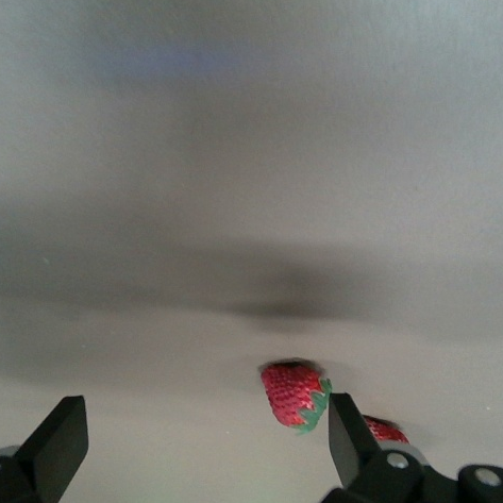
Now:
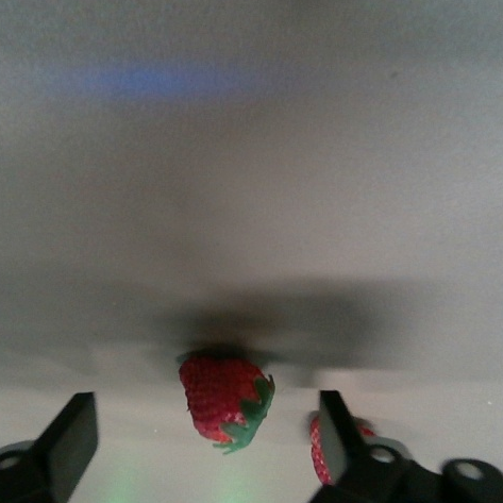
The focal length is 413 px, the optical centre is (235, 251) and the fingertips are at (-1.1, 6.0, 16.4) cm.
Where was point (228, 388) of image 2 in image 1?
[302, 384]
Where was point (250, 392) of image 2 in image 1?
[318, 387]
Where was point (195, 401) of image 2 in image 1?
[276, 394]
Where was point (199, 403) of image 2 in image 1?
[280, 395]
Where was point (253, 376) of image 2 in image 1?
[317, 379]
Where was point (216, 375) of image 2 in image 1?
[292, 376]
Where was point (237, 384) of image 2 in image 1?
[309, 381]
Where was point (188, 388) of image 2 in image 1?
[270, 386]
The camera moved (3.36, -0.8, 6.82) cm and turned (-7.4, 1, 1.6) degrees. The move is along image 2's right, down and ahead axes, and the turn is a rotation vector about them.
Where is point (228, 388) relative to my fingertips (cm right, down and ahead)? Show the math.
In image 1: (302, 384)
Lens distortion: small
With the camera's turn undone = (302, 384) rotated by (7.4, -1, -1.6) degrees = (295, 325)
Parallax in x = 295 - 228 = 67 px
Pixels from centre = 295 - 235 = 60 px
Depth = (focal length * move right - pixels from centre * move ahead) / parallax = (413 * 3.36 - 60 * 6.82) / 67 = (1387.68 - 409.2) / 67 = 978.48 / 67 = 14.6 cm
Right of the camera = (x - centre x) * depth / focal length = (228 - 235) * 14.6 / 413 = -0.2 cm
Down from the camera = (y - centre y) * depth / focal length = (388 - 251) * 14.6 / 413 = 4.8 cm
From the fingertips = (right, down, depth) - fingertips = (-0.2, 4.8, 14.6) - (-1.1, 6.0, 16.4) = (0.9, -1.2, -1.8) cm
Between the fingers? maybe
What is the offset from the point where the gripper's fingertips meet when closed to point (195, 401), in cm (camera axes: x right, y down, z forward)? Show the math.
In image 1: (276, 394)
Lens distortion: small
With the camera's turn undone = (276, 394) rotated by (7.4, -1, -1.6) degrees = (271, 335)
Parallax in x = 271 - 195 = 76 px
Pixels from centre = 271 - 235 = 36 px
Depth = (focal length * move right - pixels from centre * move ahead) / parallax = (413 * 3.36 - 36 * 6.82) / 76 = (1387.68 - 245.52) / 76 = 1142.16 / 76 = 15.0 cm
Right of the camera = (x - centre x) * depth / focal length = (195 - 235) * 15.0 / 413 = -1.5 cm
Down from the camera = (y - centre y) * depth / focal length = (401 - 251) * 15.0 / 413 = 5.4 cm
From the fingertips = (right, down, depth) - fingertips = (-1.5, 5.4, 15.0) - (-1.1, 6.0, 16.4) = (-0.4, -0.6, -1.4) cm
Between the fingers? yes
